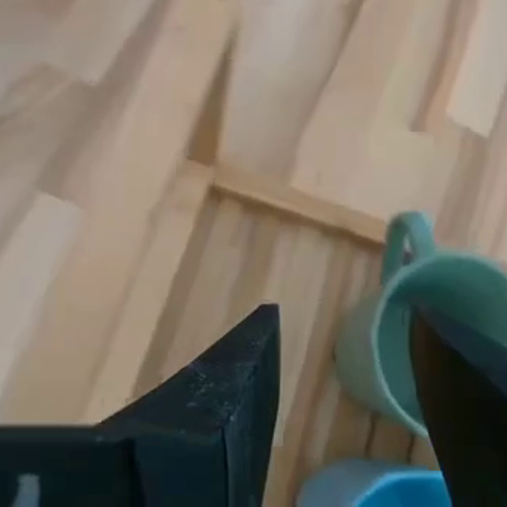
If the camera pans steadily, which direction, left or right, makes the green mug seen at [486, 298] drop out of view soonest?
(A) right (B) left
Answer: B
Were the blue mug seen at [377, 485] swapped with the green mug seen at [486, 298], would the blue mug seen at [377, 485] move toward the right side of the frame?
(A) yes (B) no
Answer: A
A curtain is raised over the photo from its bottom edge. Which of the green mug seen at [486, 298] or the blue mug seen at [377, 485] gets covered first?
(A) the green mug (B) the blue mug
Answer: B
If you faced the camera, which of your ears, right or left, would be nearer to the blue mug seen at [377, 485]?
(A) left (B) right
Answer: A
Suppose the picture is drawn on a screen starting at its top row. Which shows up first, the blue mug seen at [377, 485] or the green mug seen at [486, 298]?
(A) the green mug (B) the blue mug
Answer: A
